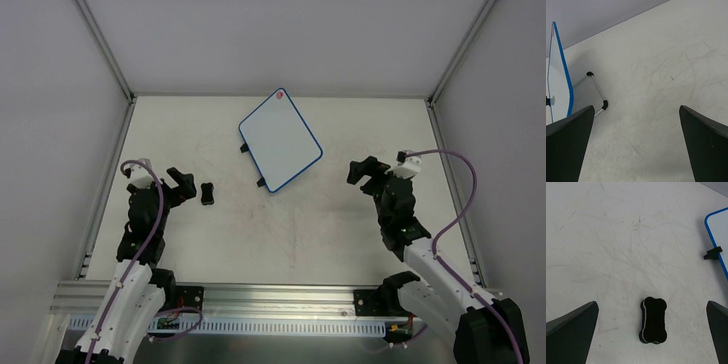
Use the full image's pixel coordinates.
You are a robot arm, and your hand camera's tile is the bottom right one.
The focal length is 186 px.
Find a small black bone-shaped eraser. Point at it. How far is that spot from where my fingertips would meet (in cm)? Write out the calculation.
Where the fingertips would meet: pixel (652, 305), depth ≈ 14.9 cm
Small black bone-shaped eraser: pixel (653, 320), depth ≈ 28.7 cm
Forward = object depth − fingertip depth = 28.7 − 14.9 = 13.8 cm
Right of the fingertips ≈ 0.2 cm
Down from the fingertips ≈ 3.9 cm
Distance = √(forward² + right² + down²) = √(13.8² + 0.2² + 3.9²) = 14.3 cm
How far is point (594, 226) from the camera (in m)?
0.334
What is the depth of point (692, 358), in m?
0.310
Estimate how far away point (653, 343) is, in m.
0.288
